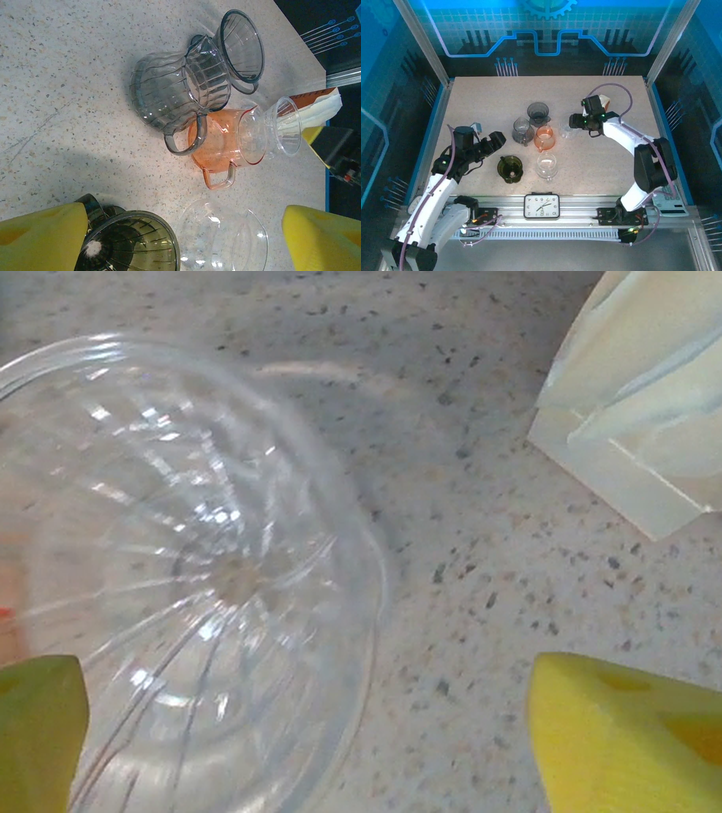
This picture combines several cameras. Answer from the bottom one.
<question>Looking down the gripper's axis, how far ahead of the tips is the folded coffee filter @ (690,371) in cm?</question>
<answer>5.0 centimeters</answer>
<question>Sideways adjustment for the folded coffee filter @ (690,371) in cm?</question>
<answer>7.7 centimeters right</answer>
